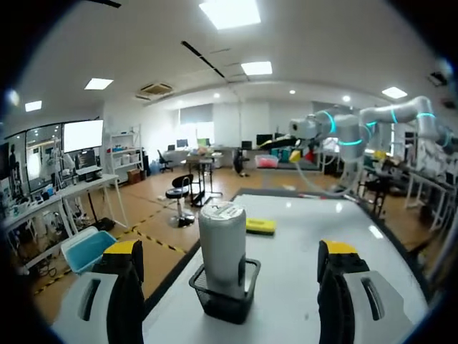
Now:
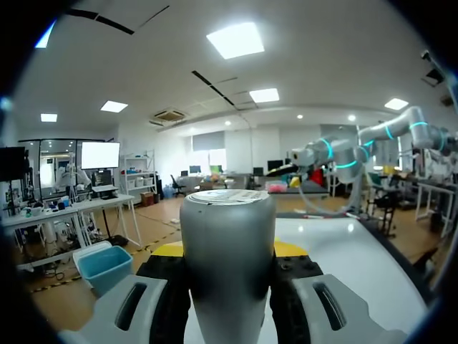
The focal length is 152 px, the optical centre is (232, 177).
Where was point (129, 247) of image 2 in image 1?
[115, 230]
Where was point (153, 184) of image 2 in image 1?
[139, 160]
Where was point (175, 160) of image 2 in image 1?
[162, 134]
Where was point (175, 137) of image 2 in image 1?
[162, 111]
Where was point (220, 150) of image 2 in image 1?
[207, 123]
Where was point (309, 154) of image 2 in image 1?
[310, 126]
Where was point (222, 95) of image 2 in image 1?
[213, 67]
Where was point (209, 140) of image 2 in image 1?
[197, 113]
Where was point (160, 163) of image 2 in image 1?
[147, 138]
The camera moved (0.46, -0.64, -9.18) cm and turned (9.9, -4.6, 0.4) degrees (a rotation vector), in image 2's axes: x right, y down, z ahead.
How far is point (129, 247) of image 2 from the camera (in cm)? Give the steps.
Match in image 1: (115, 230)
Lens distortion: too large to triangulate
Depth by eye: about 159.4 cm
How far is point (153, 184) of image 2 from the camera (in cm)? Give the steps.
Match in image 1: (139, 160)
Lens distortion: too large to triangulate
Depth by eye: about 444.8 cm
